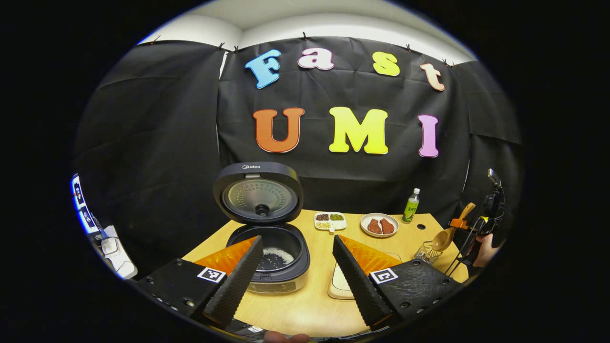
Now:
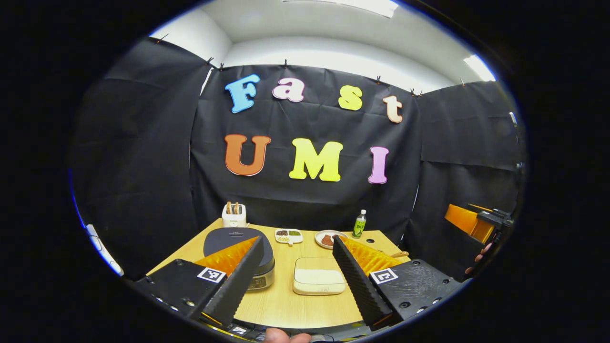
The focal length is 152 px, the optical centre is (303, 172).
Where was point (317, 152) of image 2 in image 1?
[359, 121]
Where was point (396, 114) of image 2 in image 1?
[437, 82]
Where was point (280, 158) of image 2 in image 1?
[318, 130]
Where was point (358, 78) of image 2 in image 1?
[388, 46]
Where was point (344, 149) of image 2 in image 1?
[389, 117]
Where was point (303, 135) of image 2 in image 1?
[341, 103]
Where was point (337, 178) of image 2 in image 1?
[384, 150]
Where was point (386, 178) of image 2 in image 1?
[437, 151]
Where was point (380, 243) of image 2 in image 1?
[431, 229]
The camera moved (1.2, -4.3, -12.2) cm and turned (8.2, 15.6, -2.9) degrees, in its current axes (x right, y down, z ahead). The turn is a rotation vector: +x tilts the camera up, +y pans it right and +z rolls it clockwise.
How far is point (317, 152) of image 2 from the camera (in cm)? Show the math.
In image 1: (359, 121)
Lens distortion: too large to triangulate
Depth ≈ 97.1 cm
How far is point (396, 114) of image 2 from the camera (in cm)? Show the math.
In image 1: (437, 82)
Lens distortion: too large to triangulate
Depth ≈ 93.2 cm
